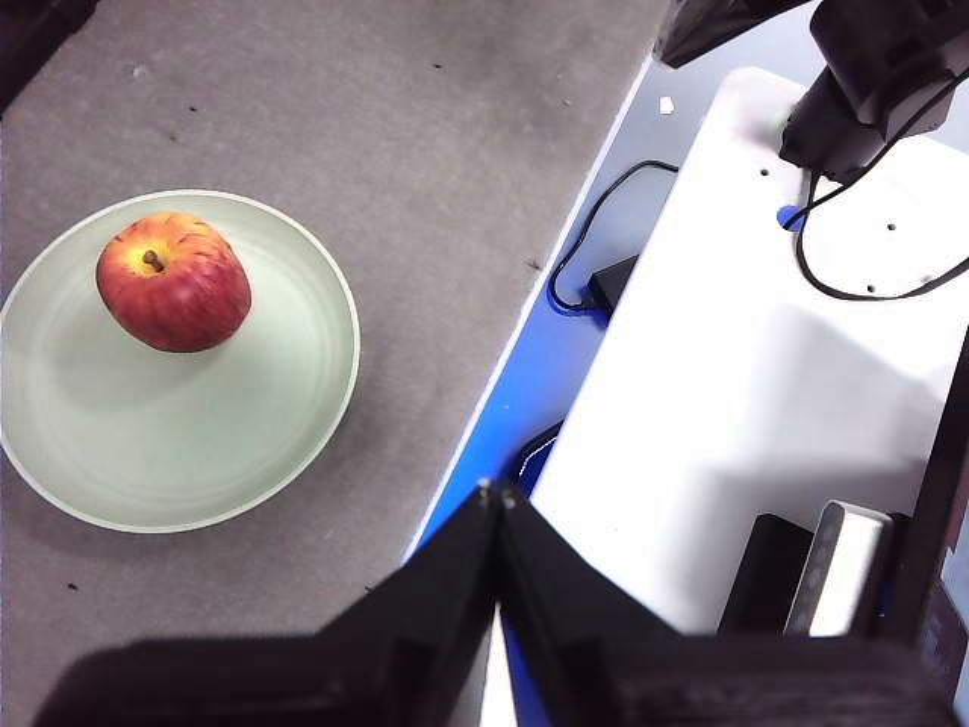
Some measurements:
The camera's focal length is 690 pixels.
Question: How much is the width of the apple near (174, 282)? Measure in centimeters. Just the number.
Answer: 6.5

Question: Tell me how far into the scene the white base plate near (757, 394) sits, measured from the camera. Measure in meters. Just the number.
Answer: 0.428

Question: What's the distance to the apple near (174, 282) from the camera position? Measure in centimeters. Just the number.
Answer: 33.2

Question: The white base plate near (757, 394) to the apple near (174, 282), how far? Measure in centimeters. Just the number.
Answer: 33.6

